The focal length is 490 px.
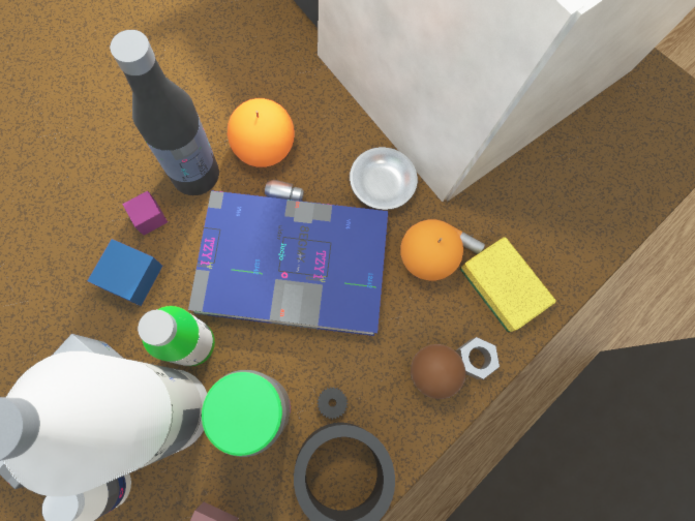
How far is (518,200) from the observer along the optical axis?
62.0 centimetres

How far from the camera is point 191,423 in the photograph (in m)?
0.450

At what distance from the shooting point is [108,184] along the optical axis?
0.586m

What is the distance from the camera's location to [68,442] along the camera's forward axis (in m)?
0.260

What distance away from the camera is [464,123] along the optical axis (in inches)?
18.75

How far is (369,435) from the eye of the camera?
48.8cm

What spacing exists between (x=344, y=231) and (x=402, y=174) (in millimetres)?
112

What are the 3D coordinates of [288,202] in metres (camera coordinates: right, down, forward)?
(-0.070, -0.068, 0.568)

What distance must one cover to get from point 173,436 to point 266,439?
7.7cm

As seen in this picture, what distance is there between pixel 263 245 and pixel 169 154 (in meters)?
0.140

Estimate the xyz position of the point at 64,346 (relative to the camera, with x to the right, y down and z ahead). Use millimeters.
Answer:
(-272, 83, 455)

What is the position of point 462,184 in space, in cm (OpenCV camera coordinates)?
(13.2, -8.8, 57.9)

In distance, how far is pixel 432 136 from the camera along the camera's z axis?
1.768 feet

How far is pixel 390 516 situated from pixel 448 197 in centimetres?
96.1

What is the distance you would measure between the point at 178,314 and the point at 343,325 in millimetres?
178

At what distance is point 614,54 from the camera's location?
0.505 meters

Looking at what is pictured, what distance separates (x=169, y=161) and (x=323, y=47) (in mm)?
261

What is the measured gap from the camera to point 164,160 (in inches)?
19.83
